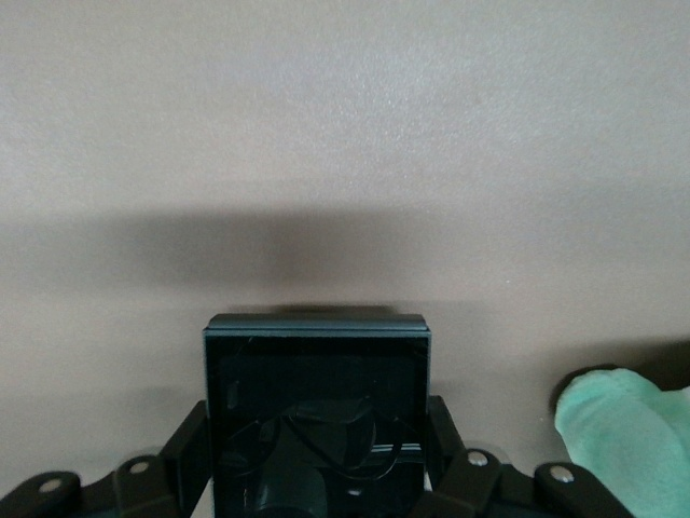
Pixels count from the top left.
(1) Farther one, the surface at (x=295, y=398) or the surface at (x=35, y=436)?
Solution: the surface at (x=35, y=436)
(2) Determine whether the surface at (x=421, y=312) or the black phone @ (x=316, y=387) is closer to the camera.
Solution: the black phone @ (x=316, y=387)
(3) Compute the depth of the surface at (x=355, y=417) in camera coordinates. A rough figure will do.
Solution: 14 cm
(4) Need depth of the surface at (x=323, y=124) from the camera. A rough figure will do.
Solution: 15 cm
